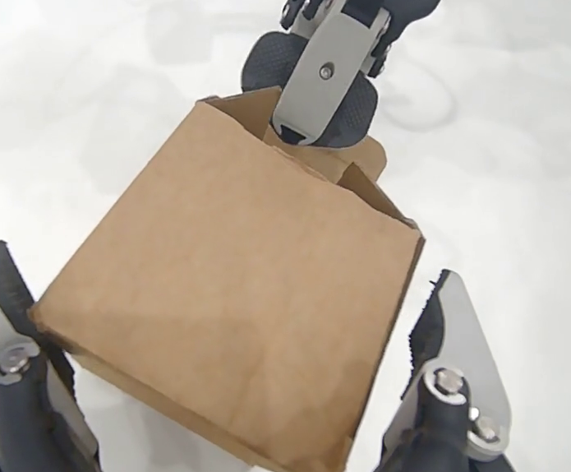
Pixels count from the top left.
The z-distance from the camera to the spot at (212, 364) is 9.5 cm.
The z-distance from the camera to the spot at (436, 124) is 28.0 cm.
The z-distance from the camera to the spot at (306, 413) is 9.9 cm.
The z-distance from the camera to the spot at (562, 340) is 23.3 cm.
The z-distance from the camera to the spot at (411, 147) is 26.1 cm.
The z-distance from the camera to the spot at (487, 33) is 35.4 cm.
